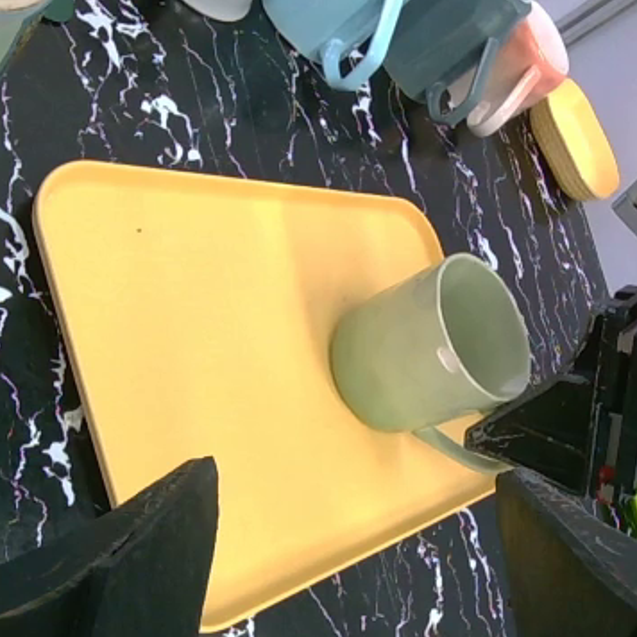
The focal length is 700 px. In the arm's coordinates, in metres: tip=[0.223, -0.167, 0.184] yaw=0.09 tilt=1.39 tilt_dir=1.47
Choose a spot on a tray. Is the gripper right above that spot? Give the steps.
Tray: at (206, 287)
Where the gripper would land: (24, 580)
Offset right in the image ≈ 0.059 m
Offset up in the image ≈ 0.159 m
Image right, in the arm's axes = (cos(yaw), sin(yaw)) = (cos(0.09), sin(0.09)) = (0.996, 0.090)
Image up, in the arm's axes = (-sin(yaw), cos(yaw)) = (-0.090, 0.996)
Move = offset right * image right + offset up * image up = 0.059 * (0.996, 0.090) + 0.159 * (-0.090, 0.996) = (0.044, 0.164) m
Goal = tip + move = (0.223, -0.167) + (0.044, 0.164) = (0.267, -0.003) m
Length of the move = sqrt(0.044^2 + 0.164^2) = 0.170 m
Lined up (within 0.02 m)? 0.170 >= 0.02, so no
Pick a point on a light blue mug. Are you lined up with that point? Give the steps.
Light blue mug: at (328, 2)
Where the gripper would land: (24, 580)
Offset right in the image ≈ 0.095 m
Offset up in the image ≈ 0.381 m
Image right, in the arm's axes = (cos(yaw), sin(yaw)) = (cos(0.09), sin(0.09)) = (0.996, 0.090)
Image up, in the arm's axes = (-sin(yaw), cos(yaw)) = (-0.090, 0.996)
Move = offset right * image right + offset up * image up = 0.095 * (0.996, 0.090) + 0.381 * (-0.090, 0.996) = (0.060, 0.388) m
Goal = tip + move = (0.223, -0.167) + (0.060, 0.388) = (0.283, 0.221) m
Length of the move = sqrt(0.060^2 + 0.388^2) = 0.393 m
Lined up (within 0.02 m)? 0.393 >= 0.02, so no
